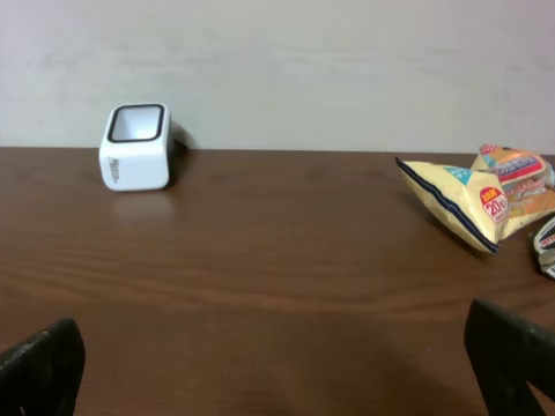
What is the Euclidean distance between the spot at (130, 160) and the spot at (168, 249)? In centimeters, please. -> approx. 14.9 centimeters
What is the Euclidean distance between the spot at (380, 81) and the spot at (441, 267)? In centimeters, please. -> approx. 30.2 centimeters
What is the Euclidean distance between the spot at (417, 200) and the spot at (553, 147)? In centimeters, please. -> approx. 28.3 centimeters
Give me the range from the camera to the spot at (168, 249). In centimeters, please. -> approx. 39.7 centimeters
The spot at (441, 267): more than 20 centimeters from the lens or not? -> yep
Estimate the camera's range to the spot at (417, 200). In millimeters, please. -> approx. 480 millimeters
